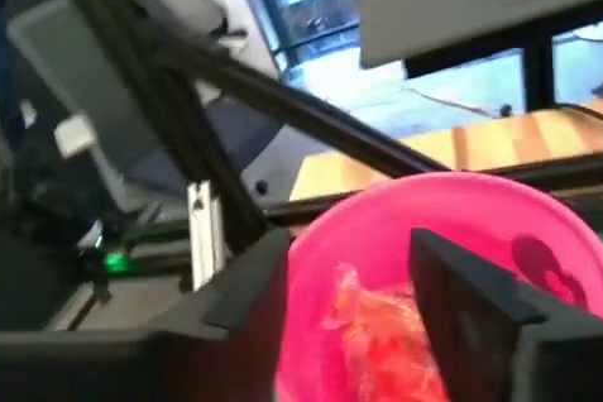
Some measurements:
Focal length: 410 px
How far ahead of the fingertips is the pink bucket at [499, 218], measured along the gripper's pointing direction? Reply in plain English.
The pink bucket is 9.5 centimeters ahead.

hmm, the pink bucket... left of my hand or right? Reply in plain English.
Right, that's it.

